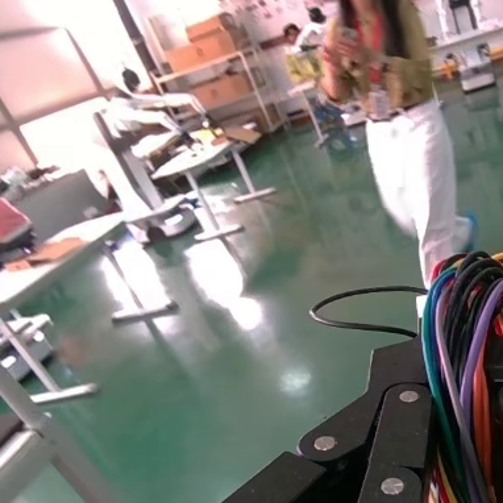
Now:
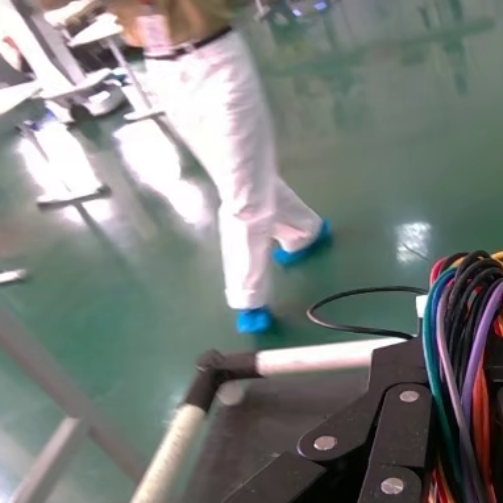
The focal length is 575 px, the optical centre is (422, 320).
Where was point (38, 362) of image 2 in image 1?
out of view
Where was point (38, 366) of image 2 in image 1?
out of view
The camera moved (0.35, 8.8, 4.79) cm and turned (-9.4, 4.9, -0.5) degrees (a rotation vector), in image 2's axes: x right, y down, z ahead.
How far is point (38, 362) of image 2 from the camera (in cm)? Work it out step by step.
Same point in image 1: out of view, so can't triangulate
Depth ≈ 77.8 cm
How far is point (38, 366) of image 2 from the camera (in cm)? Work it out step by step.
Same point in image 1: out of view, so can't triangulate
Depth ≈ 77.9 cm
